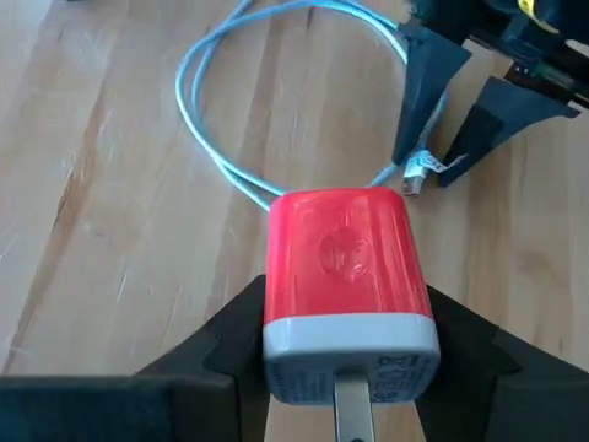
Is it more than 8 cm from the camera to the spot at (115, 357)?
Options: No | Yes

Yes

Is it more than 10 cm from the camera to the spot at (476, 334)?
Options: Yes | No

No

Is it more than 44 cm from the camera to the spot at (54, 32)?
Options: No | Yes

No

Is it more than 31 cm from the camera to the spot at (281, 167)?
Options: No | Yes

No

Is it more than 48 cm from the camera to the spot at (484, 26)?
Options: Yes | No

No

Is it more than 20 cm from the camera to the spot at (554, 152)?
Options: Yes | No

Yes

